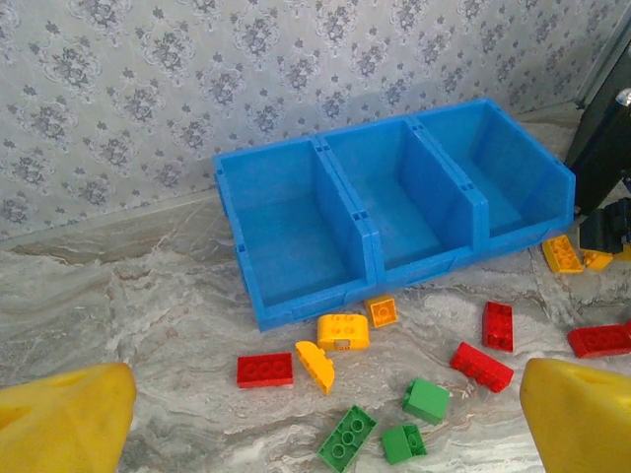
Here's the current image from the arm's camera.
Prompt: Judging from the image, how far is the green brick located at column 426, row 399 from the orange-yellow brick located at column 382, row 307? Spell it out.
Response: twelve centimetres

Prompt: the orange-yellow brick located at column 382, row 307, width
Spell it out.
Response: three centimetres

Prompt: Does the green brick located at column 426, row 399 fit in 6.7 centimetres of space side to side? (yes/no)
Response: yes

